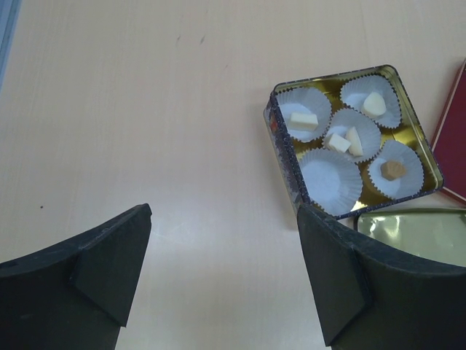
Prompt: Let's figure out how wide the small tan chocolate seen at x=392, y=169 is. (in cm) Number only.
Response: 2.8

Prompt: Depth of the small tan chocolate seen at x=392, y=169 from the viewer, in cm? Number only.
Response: 36.1

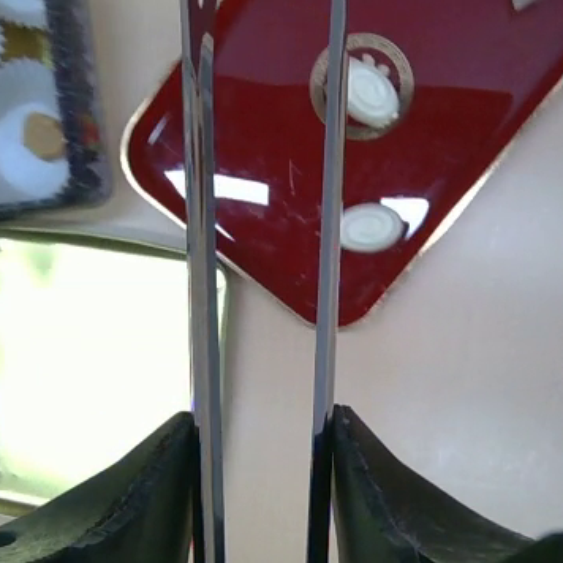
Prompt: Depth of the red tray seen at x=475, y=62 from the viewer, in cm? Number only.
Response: 32.5

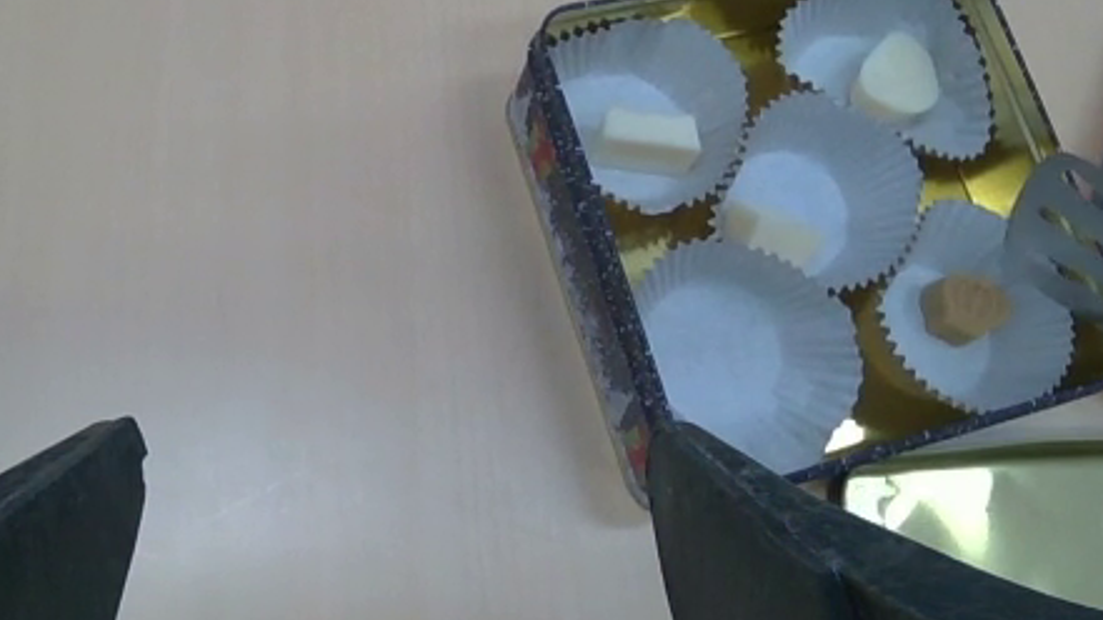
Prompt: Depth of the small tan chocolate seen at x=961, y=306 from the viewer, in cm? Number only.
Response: 35.2

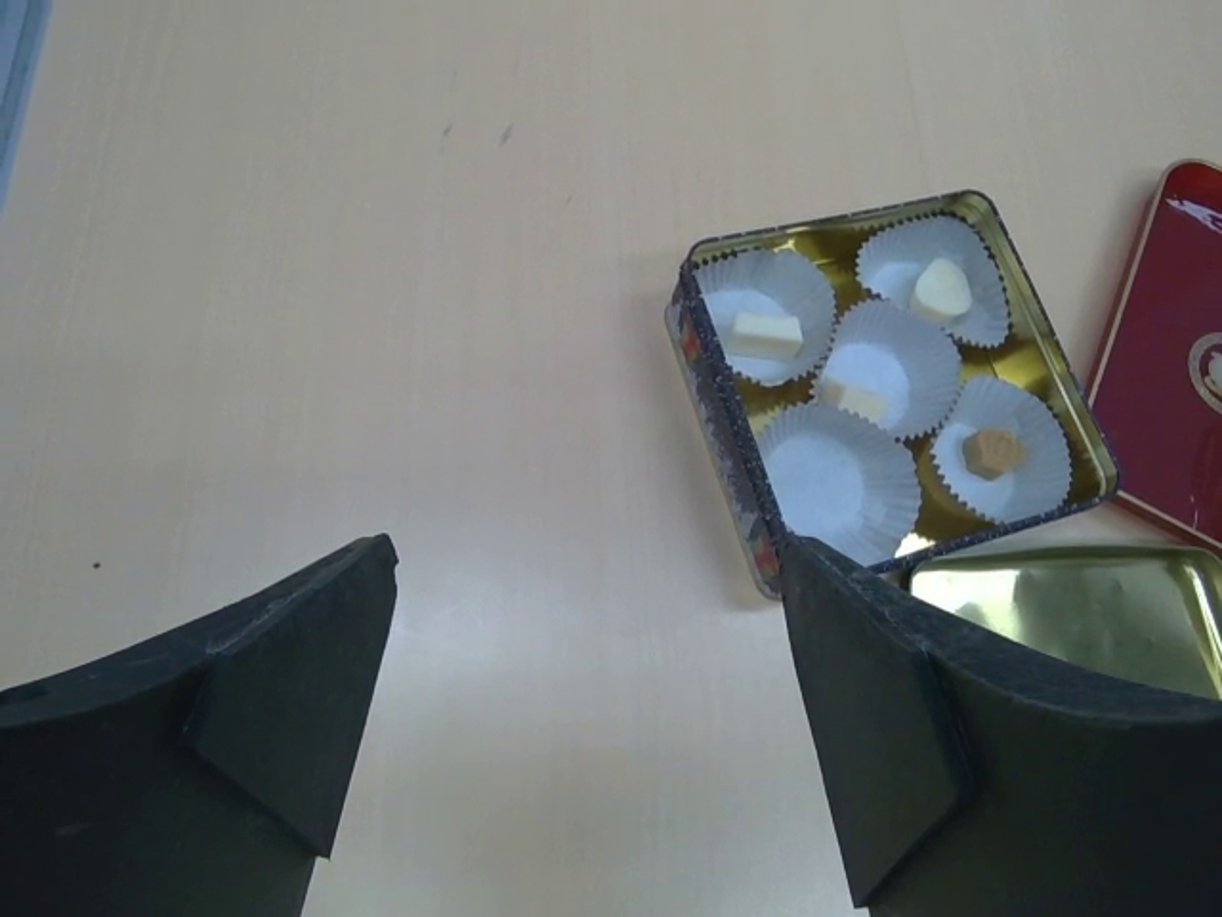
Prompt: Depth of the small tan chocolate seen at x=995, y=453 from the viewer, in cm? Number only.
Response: 37.5

